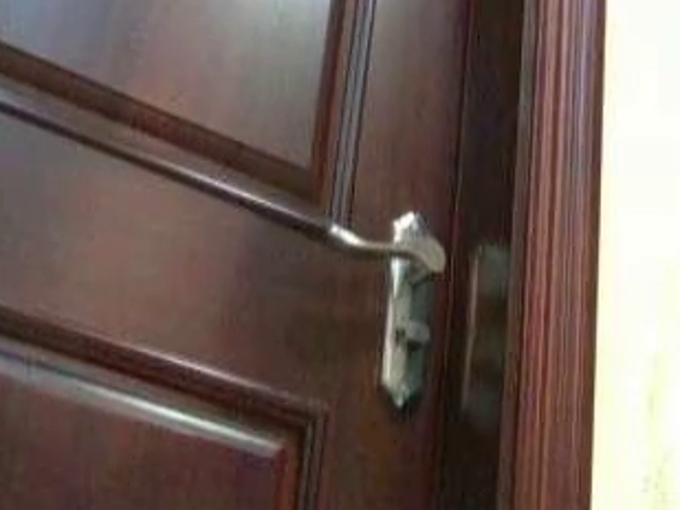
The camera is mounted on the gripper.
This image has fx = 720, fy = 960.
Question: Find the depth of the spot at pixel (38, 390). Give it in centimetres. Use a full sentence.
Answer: Seen from the camera, the spot at pixel (38, 390) lies at a depth of 55.8 cm.

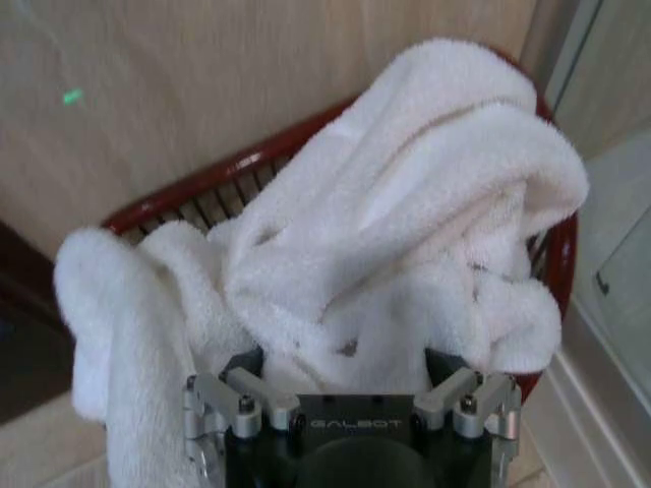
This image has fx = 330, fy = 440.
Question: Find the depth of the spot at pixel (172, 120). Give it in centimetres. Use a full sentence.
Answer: Seen from the camera, the spot at pixel (172, 120) lies at a depth of 27.8 cm.

